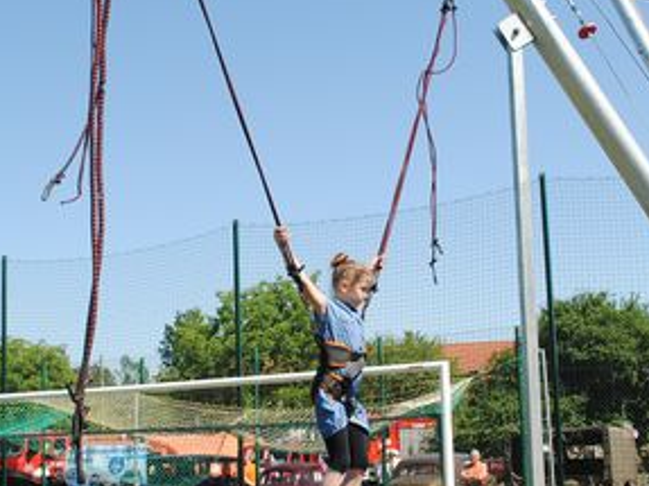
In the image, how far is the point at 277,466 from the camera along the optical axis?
13.6m

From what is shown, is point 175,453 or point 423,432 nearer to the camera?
point 175,453

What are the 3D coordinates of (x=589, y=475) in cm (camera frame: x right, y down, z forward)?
(292, 257, 1273)

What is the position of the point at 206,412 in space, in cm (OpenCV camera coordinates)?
(-111, 161, 1104)

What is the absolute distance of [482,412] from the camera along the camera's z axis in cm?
2315

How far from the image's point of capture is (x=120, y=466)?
51.6ft

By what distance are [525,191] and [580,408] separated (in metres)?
22.1

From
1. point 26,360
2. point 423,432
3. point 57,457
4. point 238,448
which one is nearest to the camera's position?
point 238,448

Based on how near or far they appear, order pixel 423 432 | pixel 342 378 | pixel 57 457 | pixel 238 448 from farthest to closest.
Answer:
pixel 423 432 > pixel 57 457 > pixel 238 448 > pixel 342 378

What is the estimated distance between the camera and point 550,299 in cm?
1079

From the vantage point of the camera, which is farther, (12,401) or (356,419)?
(12,401)

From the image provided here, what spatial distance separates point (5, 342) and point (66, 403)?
415 centimetres

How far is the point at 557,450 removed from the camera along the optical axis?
11.0m

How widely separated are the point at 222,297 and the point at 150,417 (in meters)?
3.81

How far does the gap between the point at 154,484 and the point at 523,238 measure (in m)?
12.3

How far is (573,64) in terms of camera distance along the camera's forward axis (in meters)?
2.92

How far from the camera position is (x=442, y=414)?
8.46 metres

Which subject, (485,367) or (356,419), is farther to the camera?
(485,367)

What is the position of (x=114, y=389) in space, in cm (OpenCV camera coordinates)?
(-170, 119, 945)

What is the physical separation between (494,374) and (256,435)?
4.88 meters

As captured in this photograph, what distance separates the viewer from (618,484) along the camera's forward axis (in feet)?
41.5

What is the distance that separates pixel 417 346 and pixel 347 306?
8097 mm

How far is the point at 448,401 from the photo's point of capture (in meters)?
8.34
